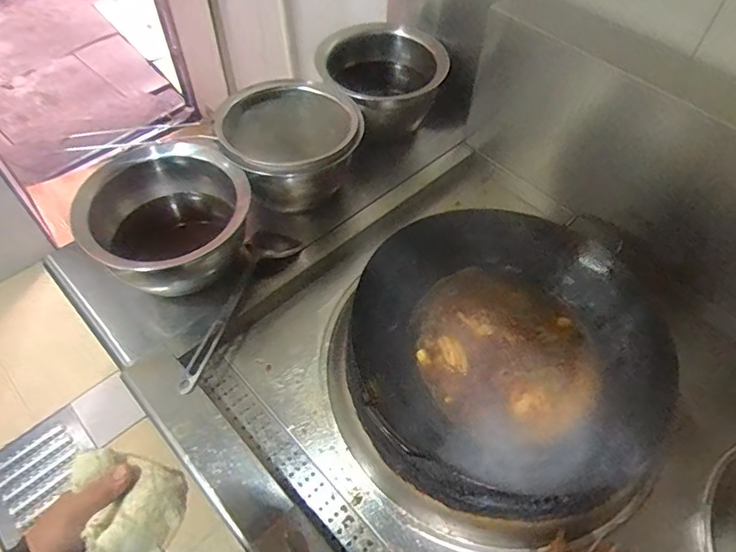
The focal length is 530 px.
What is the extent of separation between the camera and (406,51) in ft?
3.510

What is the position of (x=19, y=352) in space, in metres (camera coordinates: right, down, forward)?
(-1.034, 0.226, 1.559)

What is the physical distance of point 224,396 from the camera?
2.679 feet

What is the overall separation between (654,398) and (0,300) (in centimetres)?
174.5

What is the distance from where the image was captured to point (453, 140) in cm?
110.1

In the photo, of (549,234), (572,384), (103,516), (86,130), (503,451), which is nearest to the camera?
(103,516)

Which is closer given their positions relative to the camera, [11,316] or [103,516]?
[103,516]

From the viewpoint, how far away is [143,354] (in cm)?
80.3

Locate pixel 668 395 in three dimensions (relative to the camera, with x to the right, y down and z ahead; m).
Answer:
(0.395, 0.157, 0.691)

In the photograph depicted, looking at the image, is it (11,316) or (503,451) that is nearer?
(503,451)

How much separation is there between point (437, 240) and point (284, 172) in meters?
0.274

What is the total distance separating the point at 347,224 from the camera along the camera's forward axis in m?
0.963

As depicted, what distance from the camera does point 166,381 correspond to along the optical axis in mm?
778

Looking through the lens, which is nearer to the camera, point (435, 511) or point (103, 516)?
point (103, 516)

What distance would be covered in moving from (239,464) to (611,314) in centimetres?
58.0

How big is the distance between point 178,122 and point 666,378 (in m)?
2.042

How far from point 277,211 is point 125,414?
92.1cm

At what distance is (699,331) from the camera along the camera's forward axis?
98.9 centimetres

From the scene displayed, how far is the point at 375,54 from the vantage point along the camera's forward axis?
1107 millimetres

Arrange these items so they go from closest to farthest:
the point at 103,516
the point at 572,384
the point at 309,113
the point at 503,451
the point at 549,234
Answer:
the point at 103,516 < the point at 503,451 < the point at 572,384 < the point at 549,234 < the point at 309,113

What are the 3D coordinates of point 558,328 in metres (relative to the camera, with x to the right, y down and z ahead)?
(0.292, 0.081, 0.807)

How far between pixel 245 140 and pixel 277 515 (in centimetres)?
62.1

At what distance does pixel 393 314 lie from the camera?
0.797 metres
